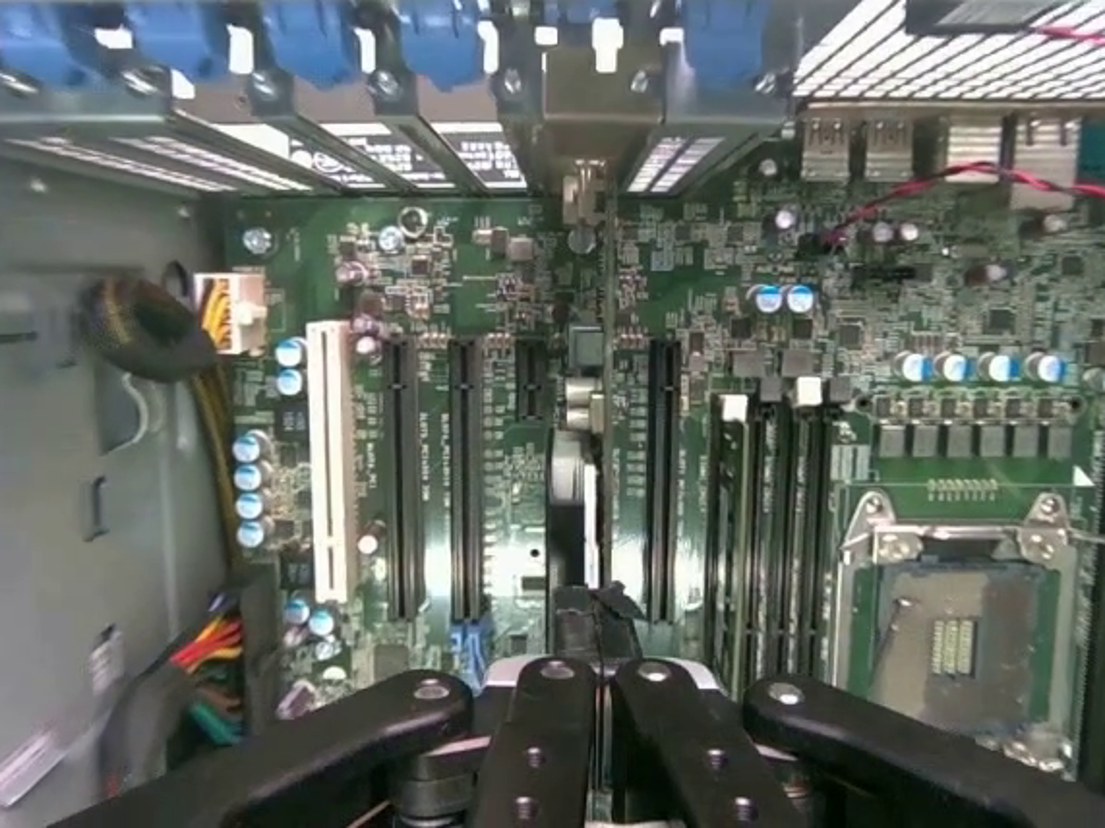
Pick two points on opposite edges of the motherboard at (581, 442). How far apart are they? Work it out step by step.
Physical size ≈ 27.4 cm
Edge pixels: (237, 418), (1100, 479)
Apparent size = √((1100 - 237)² + (479 - 418)²) = 865 px
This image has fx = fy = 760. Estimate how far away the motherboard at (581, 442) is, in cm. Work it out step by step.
Depth = focal length × physical size / apparent size = 760 × 27.4 / 865 = 24.1 cm
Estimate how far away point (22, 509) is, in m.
0.161
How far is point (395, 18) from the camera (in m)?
0.115
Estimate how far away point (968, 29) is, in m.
0.105
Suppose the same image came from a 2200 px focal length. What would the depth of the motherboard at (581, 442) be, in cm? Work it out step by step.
Depth = focal length × physical size / apparent size = 2200 × 27.4 / 865 = 69.7 cm
